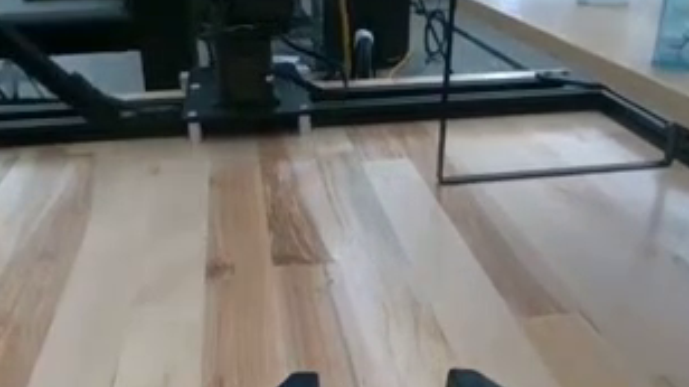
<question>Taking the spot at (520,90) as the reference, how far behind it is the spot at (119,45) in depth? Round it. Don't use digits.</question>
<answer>thirty centimetres</answer>
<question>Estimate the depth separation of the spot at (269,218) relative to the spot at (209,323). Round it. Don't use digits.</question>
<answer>thirteen centimetres</answer>
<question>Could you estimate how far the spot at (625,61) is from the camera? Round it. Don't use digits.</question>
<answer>thirty-three centimetres</answer>
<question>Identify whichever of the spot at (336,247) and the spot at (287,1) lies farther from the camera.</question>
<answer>the spot at (287,1)</answer>
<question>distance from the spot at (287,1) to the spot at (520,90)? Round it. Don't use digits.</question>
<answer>twenty-seven centimetres</answer>
